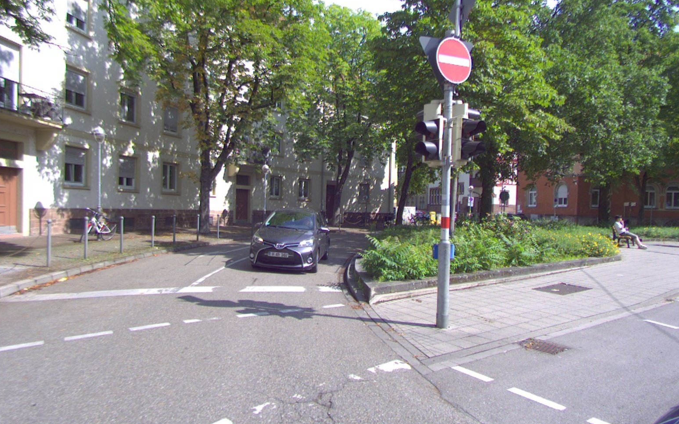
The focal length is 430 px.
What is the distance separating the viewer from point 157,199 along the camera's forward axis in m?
21.8

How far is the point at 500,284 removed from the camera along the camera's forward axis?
30.2 feet

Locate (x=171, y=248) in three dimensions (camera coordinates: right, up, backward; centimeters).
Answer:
(-558, -115, -1402)

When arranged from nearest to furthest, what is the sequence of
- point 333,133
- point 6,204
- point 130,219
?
point 6,204 < point 130,219 < point 333,133

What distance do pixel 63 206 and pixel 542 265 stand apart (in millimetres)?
16596

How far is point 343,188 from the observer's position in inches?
1428

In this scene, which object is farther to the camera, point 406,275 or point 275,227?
point 275,227

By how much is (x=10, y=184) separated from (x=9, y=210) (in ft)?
2.74

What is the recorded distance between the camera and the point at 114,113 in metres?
18.9

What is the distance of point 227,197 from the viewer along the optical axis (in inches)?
1059

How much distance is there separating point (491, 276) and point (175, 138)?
1867cm

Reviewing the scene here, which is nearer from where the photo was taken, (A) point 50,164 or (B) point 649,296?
(B) point 649,296

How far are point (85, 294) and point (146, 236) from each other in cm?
997

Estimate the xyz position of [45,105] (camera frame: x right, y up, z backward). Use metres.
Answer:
(-10.21, 3.58, -14.47)

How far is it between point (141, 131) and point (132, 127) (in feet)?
2.00

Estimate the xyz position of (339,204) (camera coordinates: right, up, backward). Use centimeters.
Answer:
(-3, 51, -3076)

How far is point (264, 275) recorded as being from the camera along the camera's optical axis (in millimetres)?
9295

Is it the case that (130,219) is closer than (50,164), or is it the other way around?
(50,164)

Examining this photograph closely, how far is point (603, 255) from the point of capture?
13.0 meters

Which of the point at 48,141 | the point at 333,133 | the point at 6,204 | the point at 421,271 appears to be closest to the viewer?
the point at 421,271

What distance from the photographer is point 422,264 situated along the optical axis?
8.55m

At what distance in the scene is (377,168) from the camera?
3854 cm

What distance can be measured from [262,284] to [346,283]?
1.83 meters
